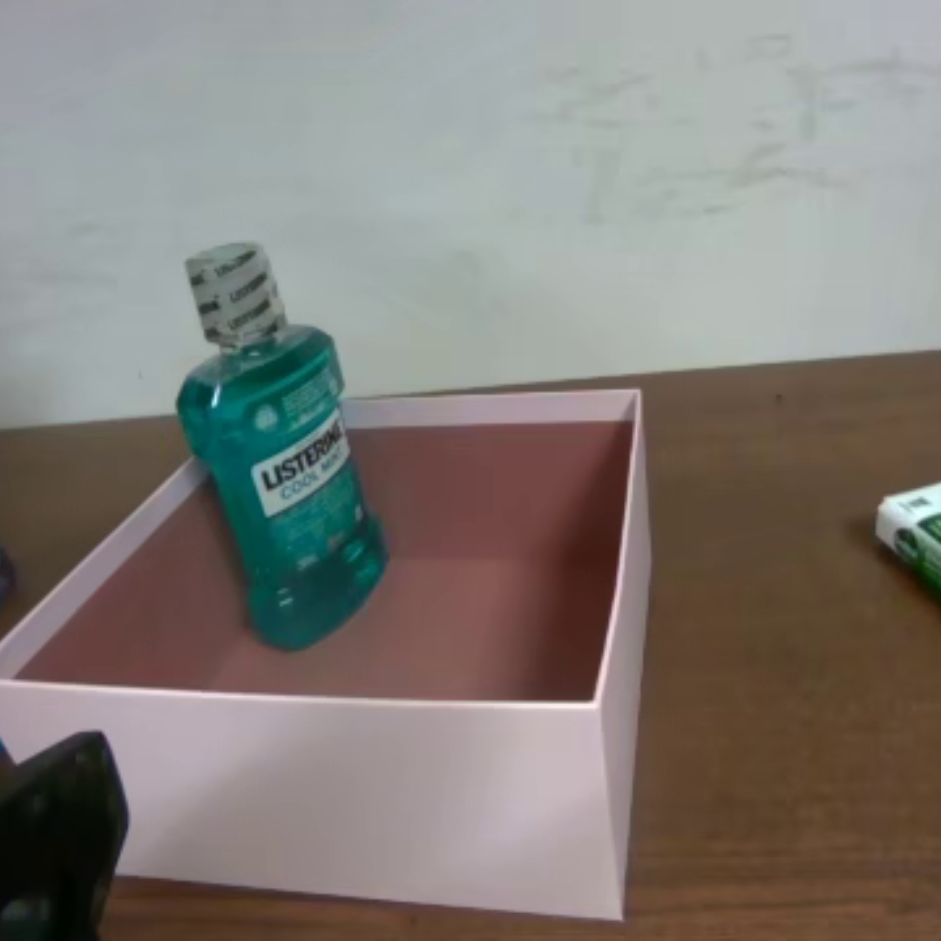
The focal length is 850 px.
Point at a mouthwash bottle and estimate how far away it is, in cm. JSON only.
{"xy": [260, 393], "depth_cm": 33.7}
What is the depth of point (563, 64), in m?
0.531
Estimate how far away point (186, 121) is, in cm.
56.5
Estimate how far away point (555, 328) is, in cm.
62.4
